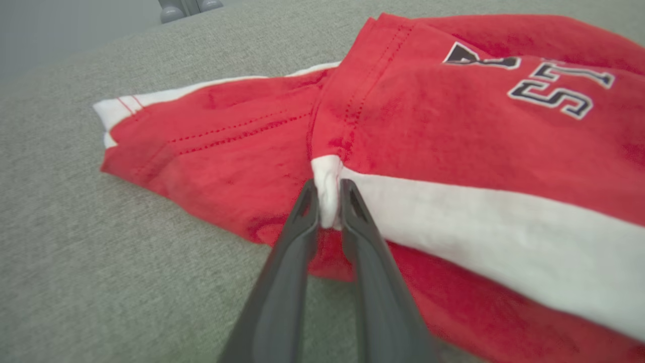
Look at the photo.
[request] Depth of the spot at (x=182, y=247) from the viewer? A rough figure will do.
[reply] Roughly 10 cm
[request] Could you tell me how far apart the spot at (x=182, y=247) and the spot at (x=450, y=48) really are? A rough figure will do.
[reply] Roughly 15 cm
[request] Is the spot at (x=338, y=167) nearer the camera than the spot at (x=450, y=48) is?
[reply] Yep
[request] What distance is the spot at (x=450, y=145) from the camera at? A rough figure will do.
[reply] Roughly 9 cm
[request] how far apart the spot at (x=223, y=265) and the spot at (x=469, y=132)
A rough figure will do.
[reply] Roughly 11 cm
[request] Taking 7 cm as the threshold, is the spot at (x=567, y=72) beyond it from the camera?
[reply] Yep
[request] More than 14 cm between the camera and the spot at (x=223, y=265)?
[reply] Nope
